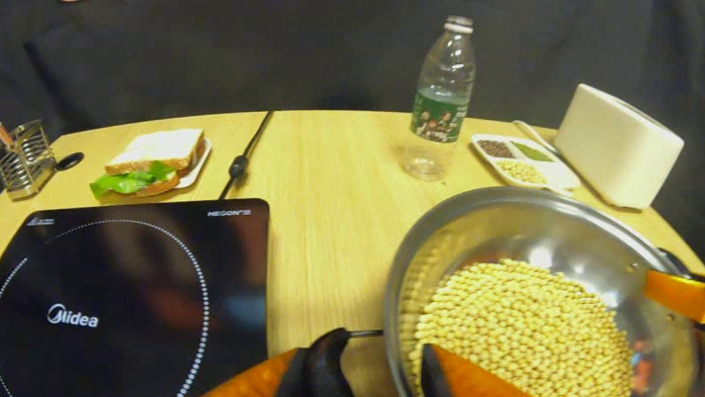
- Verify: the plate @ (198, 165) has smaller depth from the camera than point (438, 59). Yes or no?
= No
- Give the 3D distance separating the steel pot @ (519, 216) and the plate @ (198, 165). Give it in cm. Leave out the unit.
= 36.6
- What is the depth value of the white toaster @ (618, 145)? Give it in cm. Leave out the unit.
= 33.4
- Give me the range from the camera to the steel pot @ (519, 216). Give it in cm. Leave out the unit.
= 23.8
